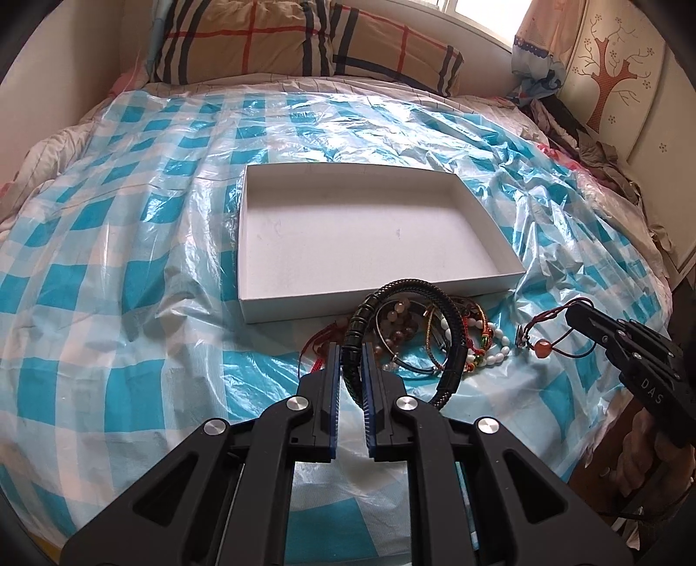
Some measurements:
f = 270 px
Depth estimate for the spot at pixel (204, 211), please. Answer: 255 mm.
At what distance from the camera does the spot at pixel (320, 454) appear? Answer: 67 mm, roughly.
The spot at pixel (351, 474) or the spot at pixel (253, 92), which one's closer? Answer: The spot at pixel (351, 474), I think.
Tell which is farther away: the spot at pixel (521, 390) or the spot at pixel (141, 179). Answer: The spot at pixel (141, 179) is farther.
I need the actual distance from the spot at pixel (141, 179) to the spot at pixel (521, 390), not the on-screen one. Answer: Looks like 492 mm.
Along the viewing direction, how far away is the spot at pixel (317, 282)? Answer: Its depth is about 239 mm.
